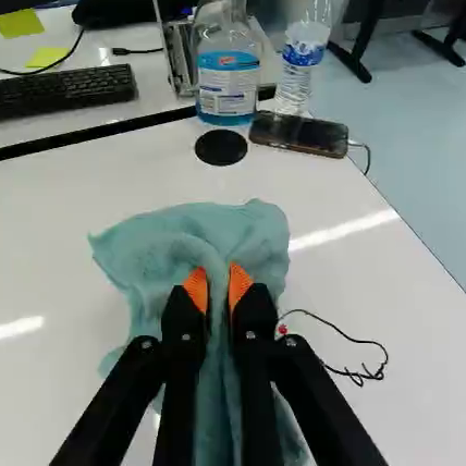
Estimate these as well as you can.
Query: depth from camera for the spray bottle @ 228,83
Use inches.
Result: It's about 16.0 inches away.
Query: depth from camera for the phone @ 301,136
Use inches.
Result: It's about 17.4 inches away.
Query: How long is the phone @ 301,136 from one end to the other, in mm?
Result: I'd say 162 millimetres.
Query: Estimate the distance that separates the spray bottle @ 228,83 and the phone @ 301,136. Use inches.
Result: It comes to 5.8 inches.
